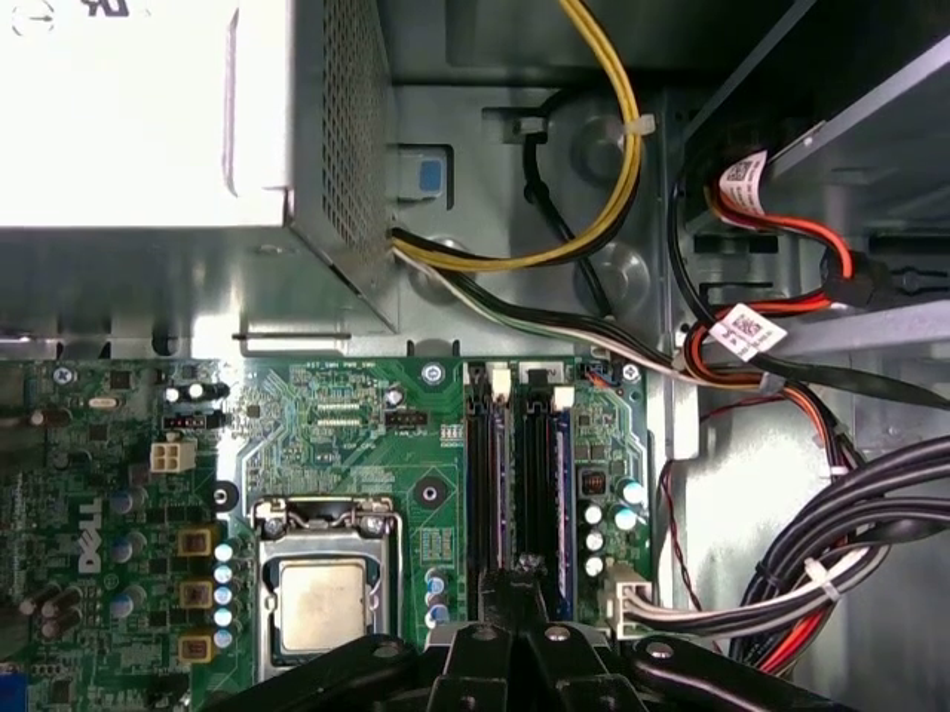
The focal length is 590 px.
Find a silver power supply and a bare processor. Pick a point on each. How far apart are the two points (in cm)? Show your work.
Silver power supply: pixel (149, 119), depth ~ 7.4 cm
Bare processor: pixel (322, 608), depth ~ 20.5 cm
Offset in the image plane ~ 11.8 cm
Depth offset = 20.5 - 7.4 = 13.1 cm
Straight-line distance = sqrt(offset in the image plane**2 + depth offset**2) = sqrt(11.8**2 + 13.1**2) = 17.6 cm
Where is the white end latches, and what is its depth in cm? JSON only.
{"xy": [563, 398], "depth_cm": 19.6}
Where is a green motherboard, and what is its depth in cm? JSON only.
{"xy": [342, 401], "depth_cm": 21.5}
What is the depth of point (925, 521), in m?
0.155
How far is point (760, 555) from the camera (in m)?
0.235
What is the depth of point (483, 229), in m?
0.230
